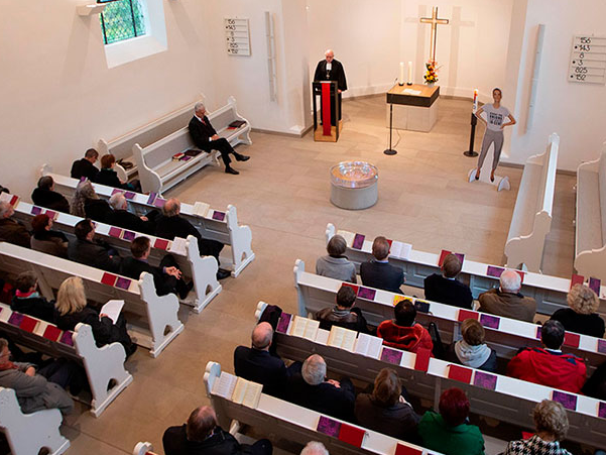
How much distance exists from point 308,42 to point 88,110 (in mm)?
4288

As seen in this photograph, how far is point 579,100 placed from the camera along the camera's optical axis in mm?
8465

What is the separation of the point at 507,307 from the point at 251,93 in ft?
24.7

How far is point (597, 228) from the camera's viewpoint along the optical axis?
6421 millimetres

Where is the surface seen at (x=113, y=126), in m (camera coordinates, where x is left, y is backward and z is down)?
(2.94, -8.80, -1.57)

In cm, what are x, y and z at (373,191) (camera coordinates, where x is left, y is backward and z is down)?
(-101, -803, -52)

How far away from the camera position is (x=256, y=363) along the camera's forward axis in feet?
13.0

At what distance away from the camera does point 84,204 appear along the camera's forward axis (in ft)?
21.6

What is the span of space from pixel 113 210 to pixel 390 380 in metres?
4.22

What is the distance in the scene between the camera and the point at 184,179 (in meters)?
8.99

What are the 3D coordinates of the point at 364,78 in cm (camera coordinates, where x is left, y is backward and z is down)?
(-143, -1305, -346)

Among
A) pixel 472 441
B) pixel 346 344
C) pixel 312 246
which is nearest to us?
pixel 472 441

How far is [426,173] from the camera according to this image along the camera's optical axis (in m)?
9.12

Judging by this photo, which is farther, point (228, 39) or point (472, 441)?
point (228, 39)

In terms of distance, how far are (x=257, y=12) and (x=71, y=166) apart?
168 inches

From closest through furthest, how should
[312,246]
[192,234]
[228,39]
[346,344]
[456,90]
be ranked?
[346,344]
[192,234]
[312,246]
[228,39]
[456,90]

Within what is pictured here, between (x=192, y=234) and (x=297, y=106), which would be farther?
(x=297, y=106)

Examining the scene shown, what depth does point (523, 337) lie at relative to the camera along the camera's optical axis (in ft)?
13.8

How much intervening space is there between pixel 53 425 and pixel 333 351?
2.16m

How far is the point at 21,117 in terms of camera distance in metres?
7.35

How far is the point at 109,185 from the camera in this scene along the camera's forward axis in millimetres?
7558

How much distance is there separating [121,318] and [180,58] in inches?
242

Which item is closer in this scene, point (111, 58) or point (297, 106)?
point (111, 58)
